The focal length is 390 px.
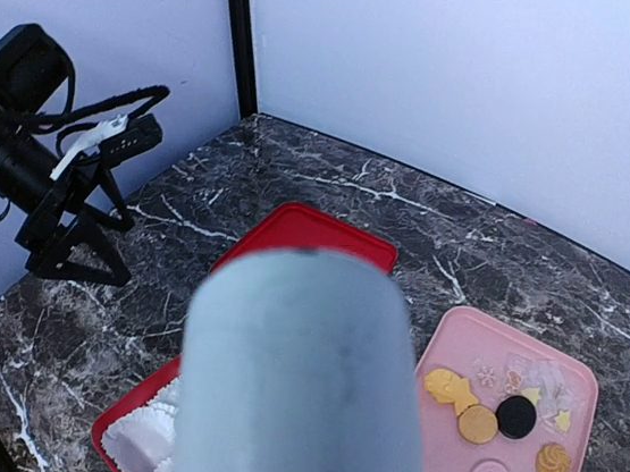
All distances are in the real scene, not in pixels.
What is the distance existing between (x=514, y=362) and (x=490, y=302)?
91 mm

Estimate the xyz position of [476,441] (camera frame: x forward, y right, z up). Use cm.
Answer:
(32.5, 16.2, -20.0)

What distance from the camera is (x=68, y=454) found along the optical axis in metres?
0.30

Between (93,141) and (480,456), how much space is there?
452 mm

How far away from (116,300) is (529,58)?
644mm

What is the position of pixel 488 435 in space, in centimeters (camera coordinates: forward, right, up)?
(32.8, 17.6, -19.6)

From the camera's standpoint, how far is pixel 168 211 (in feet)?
1.84

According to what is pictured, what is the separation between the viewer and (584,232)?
543mm

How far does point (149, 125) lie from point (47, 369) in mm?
317

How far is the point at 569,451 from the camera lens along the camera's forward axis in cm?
31.1

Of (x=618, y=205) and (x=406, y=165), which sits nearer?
(x=618, y=205)

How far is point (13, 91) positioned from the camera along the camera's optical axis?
226 millimetres

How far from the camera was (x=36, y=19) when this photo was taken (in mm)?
376

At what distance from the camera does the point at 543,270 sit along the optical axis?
496 millimetres

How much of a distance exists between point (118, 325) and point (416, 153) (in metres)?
0.54

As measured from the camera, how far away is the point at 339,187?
0.61 meters

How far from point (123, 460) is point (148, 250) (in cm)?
29.5

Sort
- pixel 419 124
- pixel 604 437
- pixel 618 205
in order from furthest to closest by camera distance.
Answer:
pixel 419 124 > pixel 618 205 > pixel 604 437

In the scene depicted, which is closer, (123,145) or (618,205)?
(123,145)

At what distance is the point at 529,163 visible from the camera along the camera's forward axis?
0.55 metres

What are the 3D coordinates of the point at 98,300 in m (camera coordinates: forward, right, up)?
(0.442, -0.278, -0.082)

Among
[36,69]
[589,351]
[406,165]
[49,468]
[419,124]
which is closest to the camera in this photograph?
[36,69]
